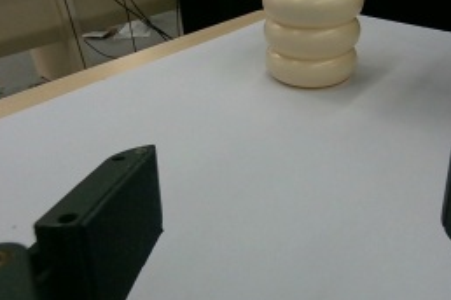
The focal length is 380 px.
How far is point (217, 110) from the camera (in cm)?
37.1
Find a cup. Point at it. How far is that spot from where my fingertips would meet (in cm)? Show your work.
Where the fingertips would meet: pixel (305, 164), depth ≈ 11.4 cm
Cup: pixel (312, 23), depth ≈ 36.3 cm
Ahead = object depth − fingertip depth = 36.3 − 11.4 = 24.9 cm
Right of the fingertips ≈ 2.8 cm
Down from the fingertips ≈ -11.9 cm
Straight-line distance = √(ahead² + right² + down²) = √(24.9² + 2.8² + (-11.9)²) = 27.7 cm
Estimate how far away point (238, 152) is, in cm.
31.4
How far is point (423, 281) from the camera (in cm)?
21.2
